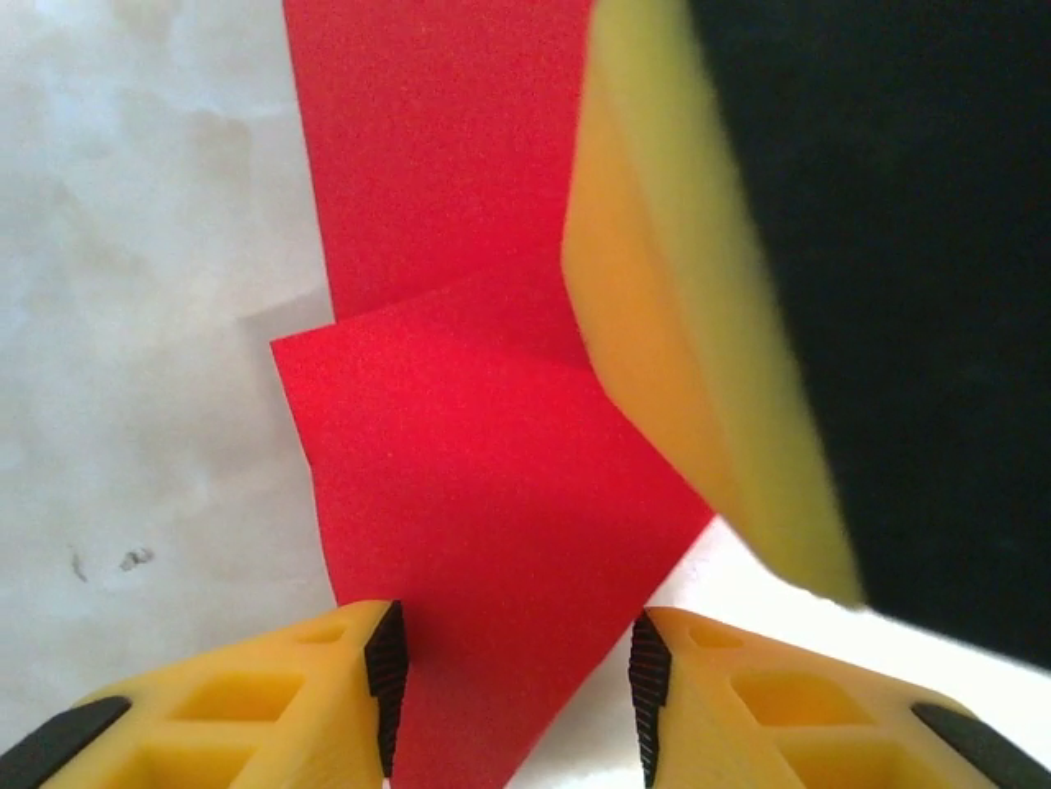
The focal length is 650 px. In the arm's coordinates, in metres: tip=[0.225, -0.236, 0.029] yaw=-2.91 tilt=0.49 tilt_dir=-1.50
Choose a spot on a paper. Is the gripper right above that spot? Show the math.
Paper: at (460, 477)
Going straight down, the gripper lands at: (513, 608)
Offset right in the picture ≈ -0.009 m
Offset up in the picture ≈ 0.022 m
Picture right, in the arm's axes = (cos(yaw), sin(yaw)) = (cos(-2.91), sin(-2.91)) = (-0.973, -0.230)
Picture up, in the arm's axes = (-sin(yaw), cos(yaw)) = (0.230, -0.973)
Move = offset right * picture right + offset up * picture up = -0.009 * (-0.973, -0.230) + 0.022 * (0.230, -0.973) = (0.014, -0.019) m
New position = tip + move = (0.225, -0.236) + (0.014, -0.019) = (0.239, -0.255) m
Distance to move = sqrt(0.014^2 + (-0.019)^2) = 0.024 m
Lined up (within 0.02 m)? 0.024 >= 0.02, so no
